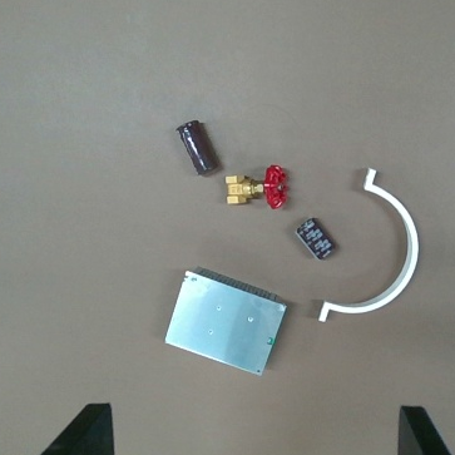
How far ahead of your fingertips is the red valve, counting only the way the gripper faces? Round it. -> 41 centimetres
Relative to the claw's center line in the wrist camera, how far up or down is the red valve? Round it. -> up: 10 centimetres
